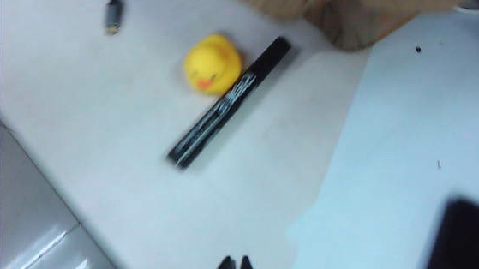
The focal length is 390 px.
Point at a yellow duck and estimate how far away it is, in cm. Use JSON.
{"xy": [212, 64], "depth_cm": 28.7}
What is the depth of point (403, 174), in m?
0.300
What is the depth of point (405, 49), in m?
0.344
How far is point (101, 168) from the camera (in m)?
0.295
